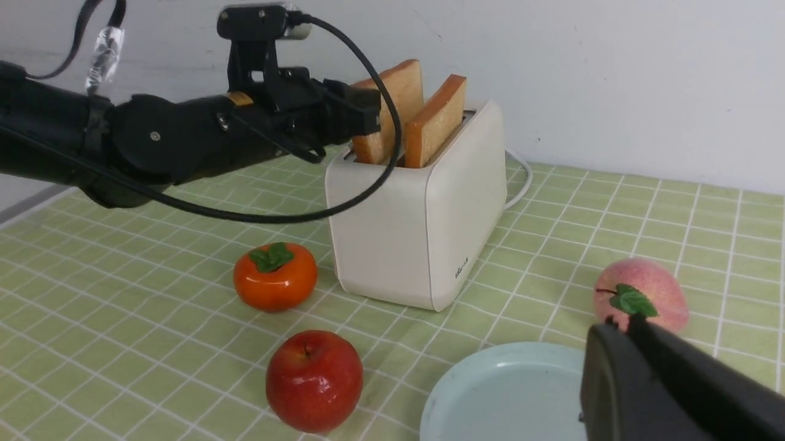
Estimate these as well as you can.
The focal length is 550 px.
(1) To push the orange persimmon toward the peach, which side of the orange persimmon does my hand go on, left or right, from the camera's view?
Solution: Left.
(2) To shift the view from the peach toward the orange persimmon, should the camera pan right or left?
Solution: Left.
